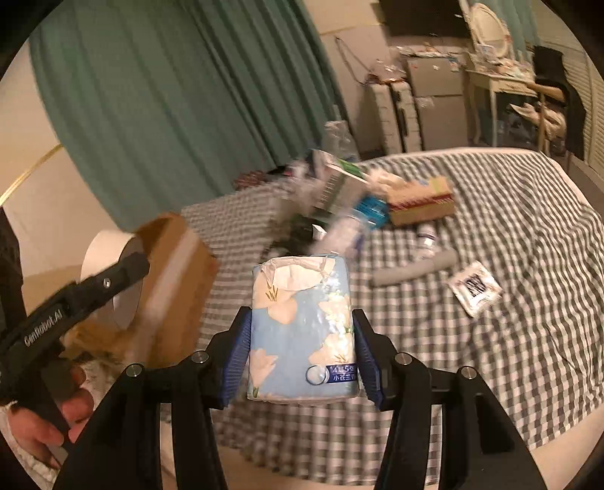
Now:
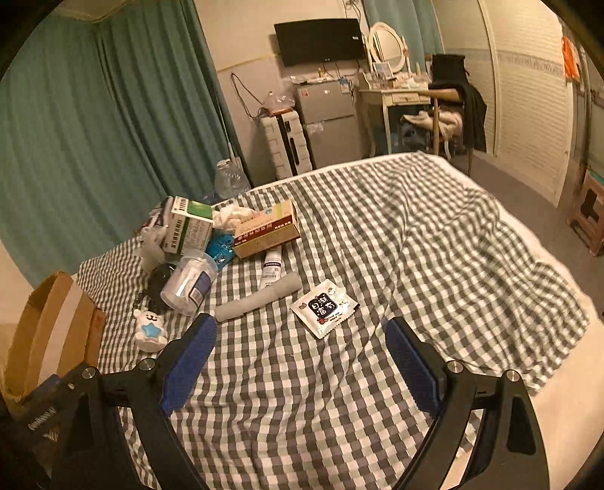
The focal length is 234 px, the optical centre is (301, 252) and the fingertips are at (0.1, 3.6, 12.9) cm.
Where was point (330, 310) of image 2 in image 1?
[481, 292]
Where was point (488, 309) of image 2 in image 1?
[588, 320]
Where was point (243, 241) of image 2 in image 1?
[401, 208]
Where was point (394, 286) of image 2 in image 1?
[530, 281]
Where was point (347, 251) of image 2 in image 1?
[493, 238]
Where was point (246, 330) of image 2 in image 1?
[403, 298]
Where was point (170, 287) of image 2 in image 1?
[327, 242]
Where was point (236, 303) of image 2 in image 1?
[396, 271]
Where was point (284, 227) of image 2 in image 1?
[443, 203]
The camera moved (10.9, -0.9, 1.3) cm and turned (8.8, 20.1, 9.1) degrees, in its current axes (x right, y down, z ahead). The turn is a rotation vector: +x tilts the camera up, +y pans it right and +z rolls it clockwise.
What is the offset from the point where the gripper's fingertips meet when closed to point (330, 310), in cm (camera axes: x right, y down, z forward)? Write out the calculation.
Match in image 1: (481, 292)
Lens distortion: too large to triangulate
Depth by eye ≈ 26.8 cm
Right of the camera ≈ 3.4 cm
Down from the camera ≈ 6.8 cm
From the fingertips = (right, down, depth) - fingertips = (3.4, 6.8, 26.8) - (0.1, 3.6, 12.9) = (3.3, 3.2, 13.9) cm
Between the fingers? no
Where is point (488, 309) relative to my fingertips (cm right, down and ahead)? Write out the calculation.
Match in image 1: (588, 320)
Lens distortion: too large to triangulate
Depth by eye ≈ 20.0 cm
Right of the camera ≈ 21.7 cm
Down from the camera ≈ 6.6 cm
From the fingertips = (right, down, depth) - fingertips = (21.7, 6.6, 20.0) - (0.1, 3.6, 12.9) = (21.6, 3.0, 7.1) cm
Between the fingers? no
